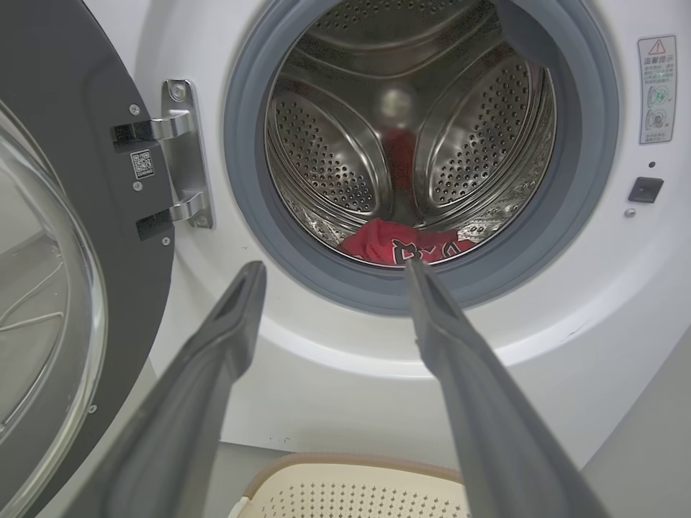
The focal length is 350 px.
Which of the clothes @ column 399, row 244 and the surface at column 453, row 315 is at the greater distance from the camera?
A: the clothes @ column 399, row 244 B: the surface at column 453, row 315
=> A
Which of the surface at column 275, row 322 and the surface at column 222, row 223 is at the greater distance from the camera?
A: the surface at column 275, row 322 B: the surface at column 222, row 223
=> A
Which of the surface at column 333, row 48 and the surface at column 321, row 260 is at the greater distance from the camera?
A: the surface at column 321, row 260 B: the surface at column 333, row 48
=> B
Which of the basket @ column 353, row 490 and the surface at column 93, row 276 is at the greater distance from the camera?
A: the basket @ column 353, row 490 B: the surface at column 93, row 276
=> A
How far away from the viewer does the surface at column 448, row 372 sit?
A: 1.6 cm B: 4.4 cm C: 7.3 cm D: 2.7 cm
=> C
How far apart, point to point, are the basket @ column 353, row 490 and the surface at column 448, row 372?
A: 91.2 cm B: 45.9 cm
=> B
